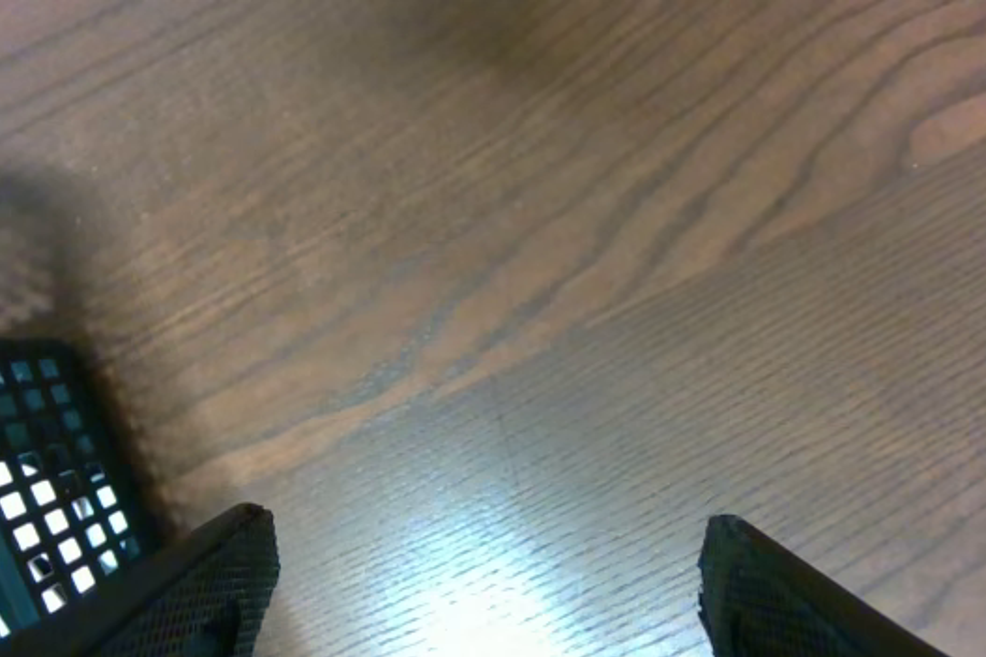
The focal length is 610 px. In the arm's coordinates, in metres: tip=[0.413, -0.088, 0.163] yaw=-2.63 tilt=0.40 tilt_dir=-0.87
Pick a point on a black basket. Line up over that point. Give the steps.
Black basket: at (23, 521)
Going straight down, the gripper lands at: (516, 398)
Offset right in the image: about -0.172 m
Offset up in the image: about -0.037 m
Image right, in the arm's axes = (cos(yaw), sin(yaw)) = (cos(-2.63), sin(-2.63)) = (-0.872, -0.490)
Image up, in the arm's axes = (-sin(yaw), cos(yaw)) = (0.490, -0.872)
Move = offset right * image right + offset up * image up = -0.172 * (-0.872, -0.490) + (-0.037) * (0.490, -0.872) = (0.132, 0.117) m
New position = tip + move = (0.413, -0.088) + (0.132, 0.117) = (0.545, 0.029) m
Distance to move = sqrt(0.132^2 + 0.117^2) = 0.176 m
Already lined up (within 0.02 m)? 0.176 >= 0.02, so no
